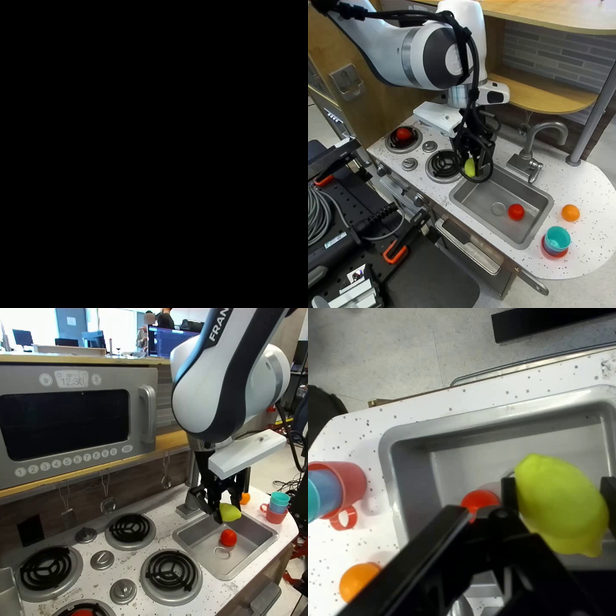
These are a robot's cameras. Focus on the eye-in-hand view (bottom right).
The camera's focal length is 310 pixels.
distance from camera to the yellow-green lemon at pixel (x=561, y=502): 14.0 cm
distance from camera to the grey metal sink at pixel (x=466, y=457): 38.3 cm
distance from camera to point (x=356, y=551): 38.4 cm
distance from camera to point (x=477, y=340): 85.6 cm
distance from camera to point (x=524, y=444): 35.0 cm
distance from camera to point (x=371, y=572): 35.7 cm
